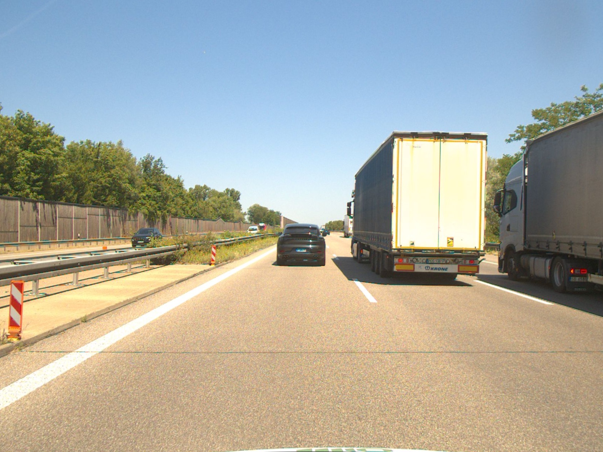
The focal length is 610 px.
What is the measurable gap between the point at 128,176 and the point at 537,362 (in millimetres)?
77947

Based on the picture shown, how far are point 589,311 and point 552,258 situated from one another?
16.7 feet

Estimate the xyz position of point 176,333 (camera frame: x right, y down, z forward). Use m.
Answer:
(-1.78, 1.46, 8.70)

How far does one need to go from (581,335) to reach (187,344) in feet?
18.4

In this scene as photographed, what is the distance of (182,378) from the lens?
20.1 feet

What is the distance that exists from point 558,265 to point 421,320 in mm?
7409

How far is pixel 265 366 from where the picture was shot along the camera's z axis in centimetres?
663

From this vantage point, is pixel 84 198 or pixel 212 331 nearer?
pixel 212 331

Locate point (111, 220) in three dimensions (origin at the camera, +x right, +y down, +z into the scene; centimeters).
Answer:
(-2397, -66, 7725)

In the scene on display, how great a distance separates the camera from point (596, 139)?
13565 millimetres

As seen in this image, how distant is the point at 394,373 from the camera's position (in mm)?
6388

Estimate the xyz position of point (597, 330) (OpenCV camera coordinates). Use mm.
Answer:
(4506, 1515, 9176)

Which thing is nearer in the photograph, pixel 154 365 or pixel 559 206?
pixel 154 365

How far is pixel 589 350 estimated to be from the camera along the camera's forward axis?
7687 mm

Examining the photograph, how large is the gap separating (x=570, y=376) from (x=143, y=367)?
4.51m

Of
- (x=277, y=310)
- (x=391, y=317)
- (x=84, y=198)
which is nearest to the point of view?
(x=391, y=317)

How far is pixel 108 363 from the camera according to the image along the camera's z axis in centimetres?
673

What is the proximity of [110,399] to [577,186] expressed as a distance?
12.5m

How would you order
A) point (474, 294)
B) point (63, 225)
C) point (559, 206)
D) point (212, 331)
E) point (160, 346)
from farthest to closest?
point (63, 225) > point (559, 206) > point (474, 294) > point (212, 331) > point (160, 346)

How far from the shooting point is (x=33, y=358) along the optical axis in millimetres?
7062

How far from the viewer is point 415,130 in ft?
50.5

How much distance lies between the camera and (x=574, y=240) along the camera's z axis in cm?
1465

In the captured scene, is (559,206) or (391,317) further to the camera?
(559,206)
